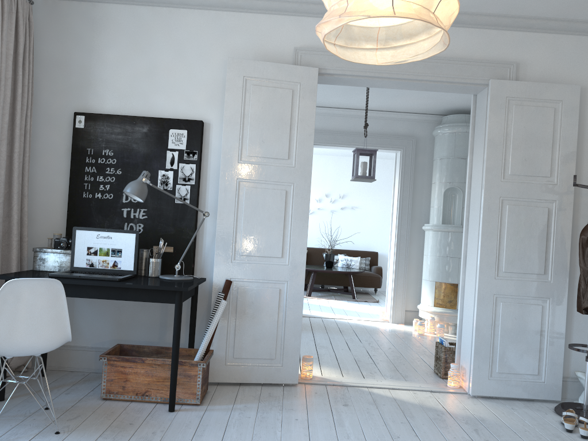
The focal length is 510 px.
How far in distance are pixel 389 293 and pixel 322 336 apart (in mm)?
1701

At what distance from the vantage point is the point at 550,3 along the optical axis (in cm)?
351

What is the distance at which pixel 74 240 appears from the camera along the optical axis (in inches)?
134

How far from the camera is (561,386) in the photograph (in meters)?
3.74

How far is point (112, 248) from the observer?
3419 millimetres

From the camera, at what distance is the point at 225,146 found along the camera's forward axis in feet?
11.9

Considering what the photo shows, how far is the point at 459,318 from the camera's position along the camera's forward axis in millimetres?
4094

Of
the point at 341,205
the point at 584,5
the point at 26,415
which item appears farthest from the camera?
the point at 341,205

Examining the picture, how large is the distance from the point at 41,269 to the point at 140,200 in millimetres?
819

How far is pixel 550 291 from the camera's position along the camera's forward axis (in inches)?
147

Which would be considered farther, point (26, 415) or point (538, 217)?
point (538, 217)

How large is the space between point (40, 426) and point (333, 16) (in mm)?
2651

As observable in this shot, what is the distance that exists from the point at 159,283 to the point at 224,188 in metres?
0.87

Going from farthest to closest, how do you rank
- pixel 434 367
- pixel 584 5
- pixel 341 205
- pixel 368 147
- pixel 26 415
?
1. pixel 341 205
2. pixel 368 147
3. pixel 434 367
4. pixel 584 5
5. pixel 26 415

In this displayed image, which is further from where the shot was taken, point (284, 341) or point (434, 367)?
point (434, 367)

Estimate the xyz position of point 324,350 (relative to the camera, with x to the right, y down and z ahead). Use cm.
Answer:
(30, 118, 497)

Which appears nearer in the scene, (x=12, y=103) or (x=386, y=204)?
(x=12, y=103)

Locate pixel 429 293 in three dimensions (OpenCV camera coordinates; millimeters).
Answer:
(1701, 803, 6405)

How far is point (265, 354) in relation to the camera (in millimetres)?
3693

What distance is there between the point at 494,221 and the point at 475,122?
879 mm

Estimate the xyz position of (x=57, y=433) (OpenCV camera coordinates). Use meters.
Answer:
(-1.23, 1.06, 2.65)

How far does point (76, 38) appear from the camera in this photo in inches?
150

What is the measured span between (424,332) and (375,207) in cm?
491
